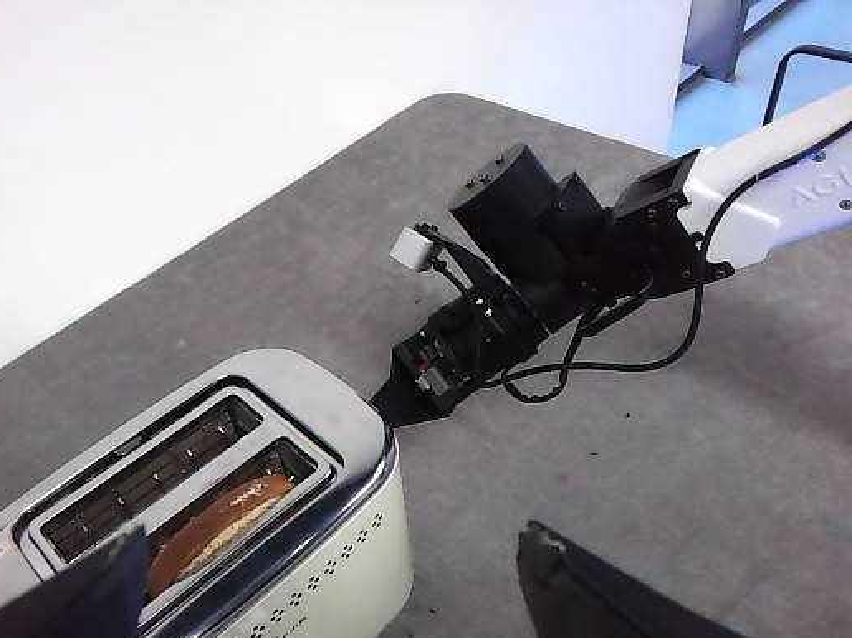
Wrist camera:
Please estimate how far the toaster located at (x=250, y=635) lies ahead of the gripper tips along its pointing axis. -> Approx. 219 millimetres.
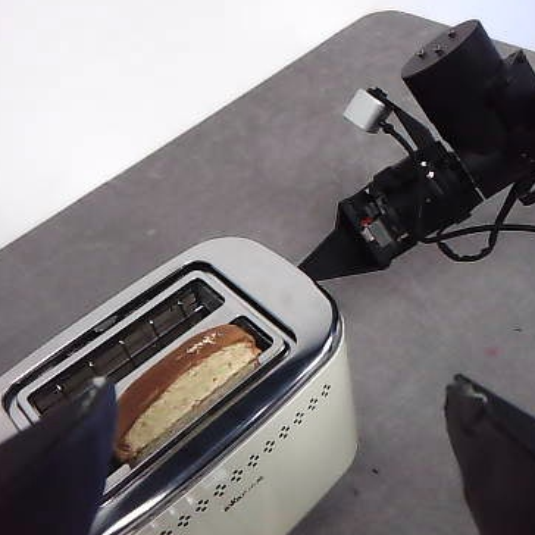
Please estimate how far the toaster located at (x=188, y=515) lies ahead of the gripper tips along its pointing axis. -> Approx. 206 millimetres.
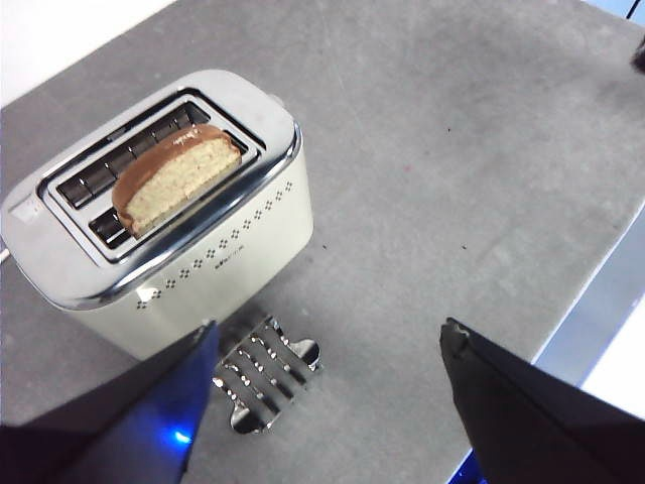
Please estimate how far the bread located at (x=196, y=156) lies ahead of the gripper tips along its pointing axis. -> Approx. 231 millimetres.
